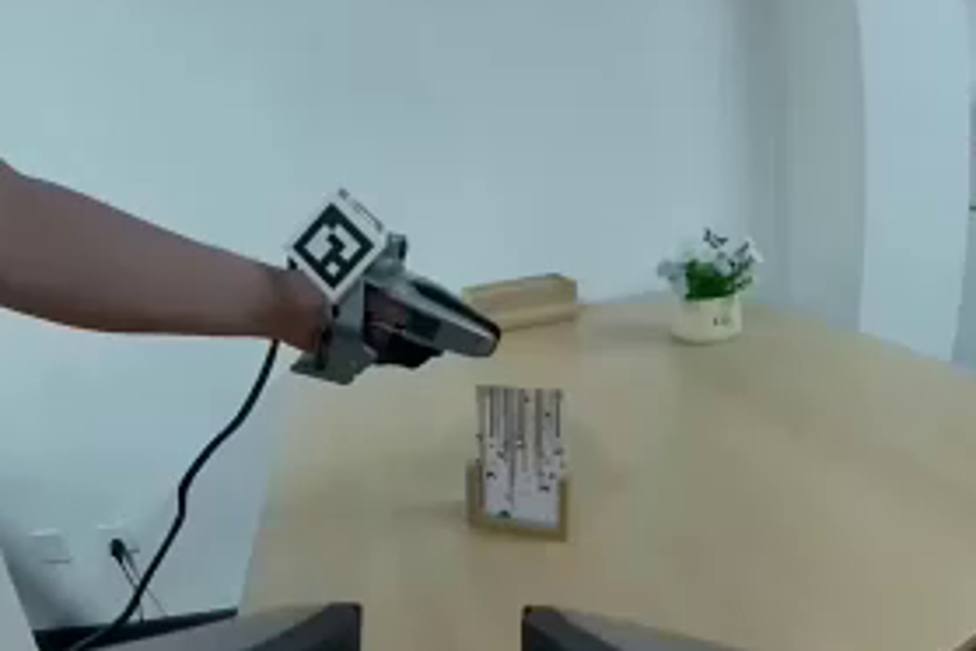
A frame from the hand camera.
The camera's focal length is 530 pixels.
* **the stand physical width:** 81 mm
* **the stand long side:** 134 mm
